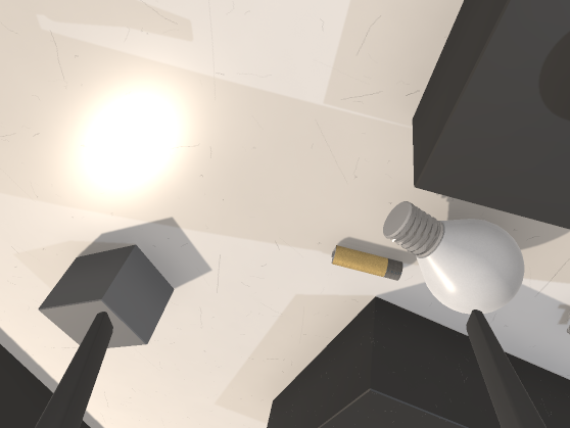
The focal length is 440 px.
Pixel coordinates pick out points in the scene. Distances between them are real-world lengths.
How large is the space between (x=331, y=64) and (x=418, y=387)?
229 mm

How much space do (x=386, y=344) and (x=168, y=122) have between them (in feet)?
0.728

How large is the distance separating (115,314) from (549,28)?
32.4 centimetres

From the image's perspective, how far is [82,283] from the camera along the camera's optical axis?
0.363m

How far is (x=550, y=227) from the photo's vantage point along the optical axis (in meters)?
0.281

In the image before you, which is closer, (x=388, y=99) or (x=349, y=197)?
(x=388, y=99)

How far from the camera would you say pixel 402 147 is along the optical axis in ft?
0.869

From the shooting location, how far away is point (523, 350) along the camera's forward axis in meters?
0.368

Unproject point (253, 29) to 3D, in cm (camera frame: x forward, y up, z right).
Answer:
(23.6, 9.8, -1.6)

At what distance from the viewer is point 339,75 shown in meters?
0.243

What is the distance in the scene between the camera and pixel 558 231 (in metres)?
0.282

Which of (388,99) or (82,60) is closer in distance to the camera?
(388,99)

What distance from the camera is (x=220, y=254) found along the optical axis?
14.31 inches

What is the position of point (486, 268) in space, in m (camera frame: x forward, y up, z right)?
(0.247, -0.030, 0.113)

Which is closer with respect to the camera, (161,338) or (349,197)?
(349,197)

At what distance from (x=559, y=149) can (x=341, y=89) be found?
11.5 centimetres

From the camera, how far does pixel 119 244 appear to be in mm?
381
